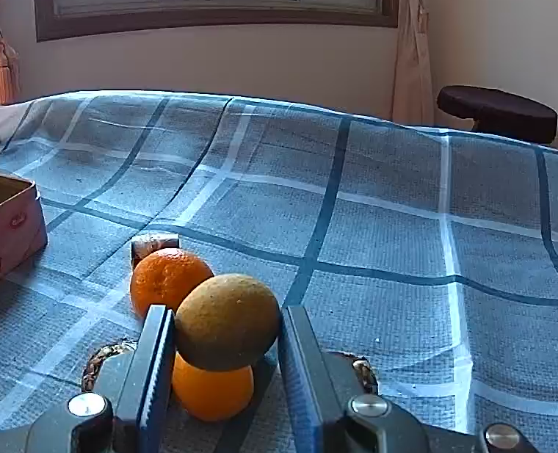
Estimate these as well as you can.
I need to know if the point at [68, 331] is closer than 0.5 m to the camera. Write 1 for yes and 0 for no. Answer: 1
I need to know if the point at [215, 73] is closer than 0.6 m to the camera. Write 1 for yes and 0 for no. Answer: 0
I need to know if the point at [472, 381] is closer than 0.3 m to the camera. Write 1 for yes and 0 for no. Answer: 1
